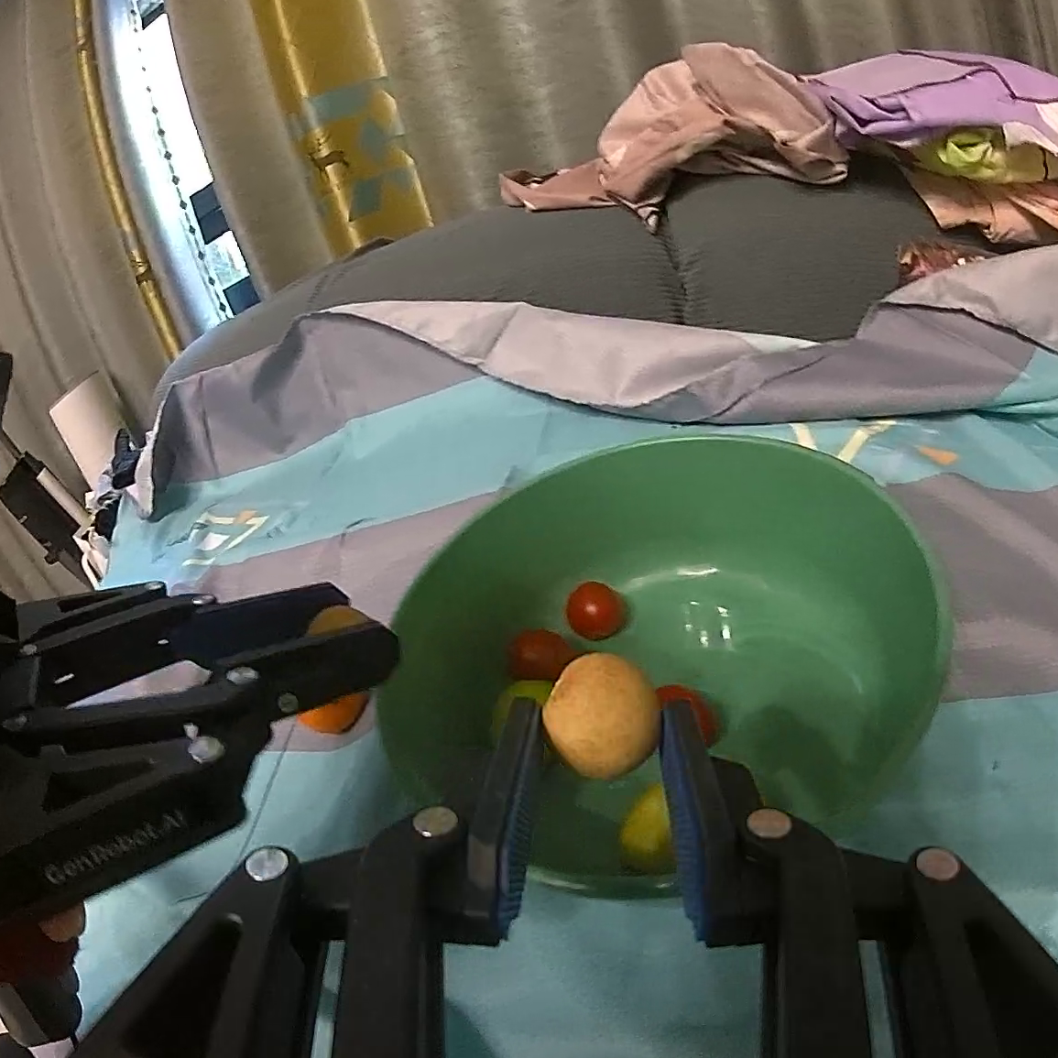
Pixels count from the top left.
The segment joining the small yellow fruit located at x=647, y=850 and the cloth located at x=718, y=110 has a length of 57.4 cm.
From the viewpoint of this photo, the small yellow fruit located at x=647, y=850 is 16.5 cm away.
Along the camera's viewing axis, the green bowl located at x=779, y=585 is 25.9 cm out.
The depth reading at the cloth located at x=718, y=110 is 38.4 cm.
